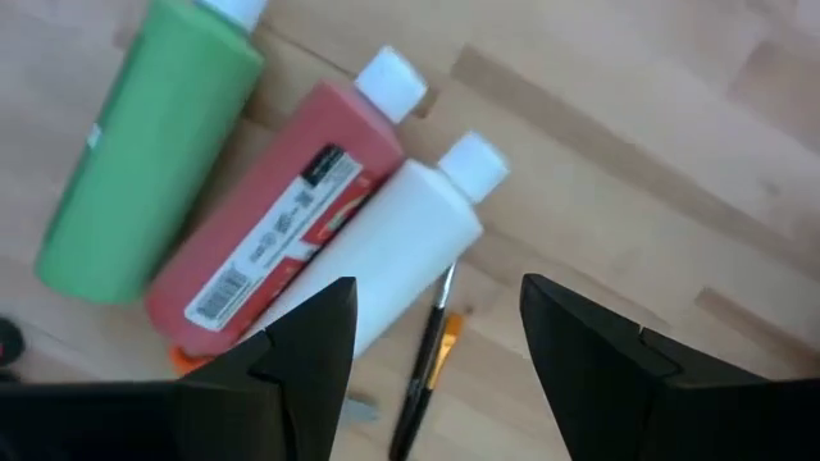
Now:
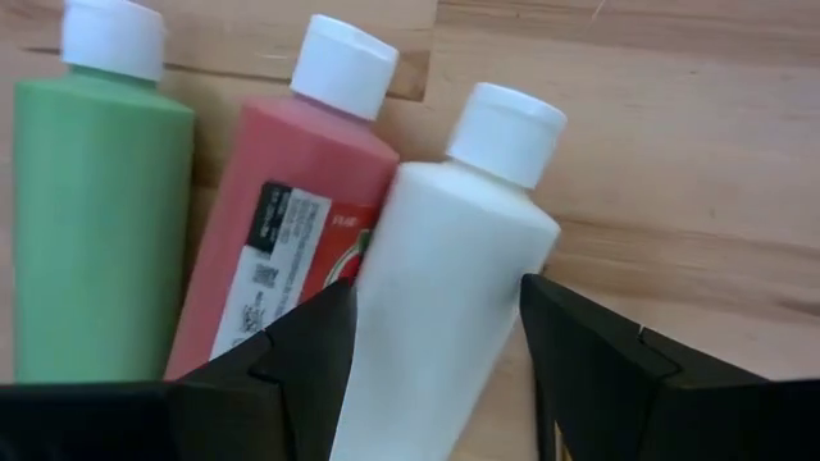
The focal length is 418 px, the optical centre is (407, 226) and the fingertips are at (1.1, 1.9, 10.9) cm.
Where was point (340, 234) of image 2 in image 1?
[357, 188]
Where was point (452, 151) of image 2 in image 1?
[441, 164]
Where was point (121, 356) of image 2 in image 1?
[151, 219]
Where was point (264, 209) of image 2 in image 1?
[321, 158]
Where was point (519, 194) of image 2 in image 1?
[468, 203]
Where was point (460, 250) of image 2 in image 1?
[430, 225]
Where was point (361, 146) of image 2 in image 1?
[386, 138]
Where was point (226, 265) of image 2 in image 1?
[279, 185]
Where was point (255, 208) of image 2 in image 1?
[315, 154]
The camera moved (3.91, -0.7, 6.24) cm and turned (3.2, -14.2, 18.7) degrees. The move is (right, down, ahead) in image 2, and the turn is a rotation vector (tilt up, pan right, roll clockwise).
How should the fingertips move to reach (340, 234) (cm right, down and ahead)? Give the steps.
Match in image 1: (357, 188)
Lens distortion: small
With the camera's turn undone = (357, 188) rotated by (-3.2, 14.2, -18.7) degrees = (454, 212)
Parallax in x = 454 - 340 = 114 px
Pixels from centre = 454 - 407 = 47 px
Depth = (focal length · move right - pixels from centre · move ahead) / parallax = (418 · 3.91 - 47 · 6.24) / 114 = (1634.38 - 293.28) / 114 = 1341.1 / 114 = 11.8 cm
Right of the camera = (x - centre x) · depth / focal length = (340 - 407) · 11.8 / 418 = -1.9 cm
Down from the camera = (y - centre y) · depth / focal length = (234 - 226) · 11.8 / 418 = 0.2 cm
Offset = (right, down, depth) - fingertips = (-1.9, 0.2, 11.8) - (1.1, 1.9, 10.9) = (-3.0, -1.7, 0.9) cm
Between the fingers? maybe
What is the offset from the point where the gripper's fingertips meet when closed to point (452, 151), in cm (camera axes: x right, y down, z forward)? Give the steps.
Match in image 1: (441, 164)
Lens distortion: small
With the camera's turn undone = (441, 164) rotated by (-3.2, 14.2, -18.7) degrees = (528, 160)
Parallax in x = 528 - 452 = 76 px
Pixels from centre = 528 - 407 = 121 px
Depth = (focal length · move right - pixels from centre · move ahead) / parallax = (418 · 3.91 - 121 · 6.24) / 76 = (1634.38 - 755.04) / 76 = 879.34 / 76 = 11.6 cm
Right of the camera = (x - centre x) · depth / focal length = (452 - 407) · 11.6 / 418 = 1.2 cm
Down from the camera = (y - centre y) · depth / focal length = (151 - 226) · 11.6 / 418 = -2.1 cm
Offset = (right, down, depth) - fingertips = (1.2, -2.1, 11.6) - (1.1, 1.9, 10.9) = (0.1, -4.0, 0.7) cm
Between the fingers? no
